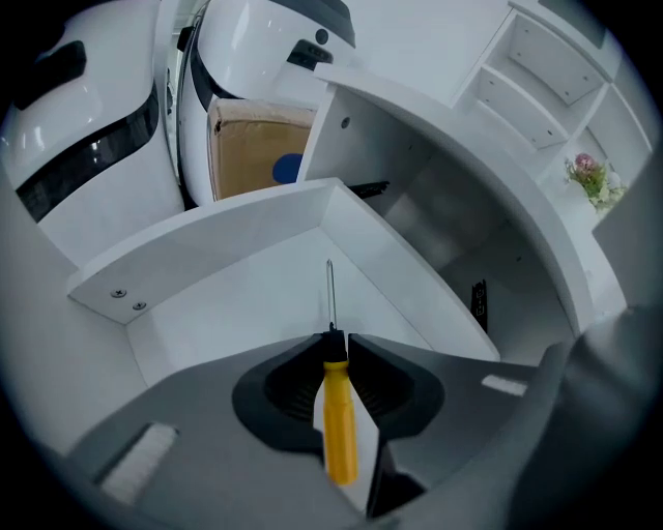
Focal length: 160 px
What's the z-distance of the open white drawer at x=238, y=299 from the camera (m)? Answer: ~0.149 m
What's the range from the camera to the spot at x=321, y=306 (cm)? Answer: ~18.0 cm
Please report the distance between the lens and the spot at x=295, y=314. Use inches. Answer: ~6.5 in
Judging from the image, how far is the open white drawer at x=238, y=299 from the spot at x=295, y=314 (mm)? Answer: ~63 mm
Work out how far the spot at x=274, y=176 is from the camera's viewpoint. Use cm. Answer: ~25.9 cm
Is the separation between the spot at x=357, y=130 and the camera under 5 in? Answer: no
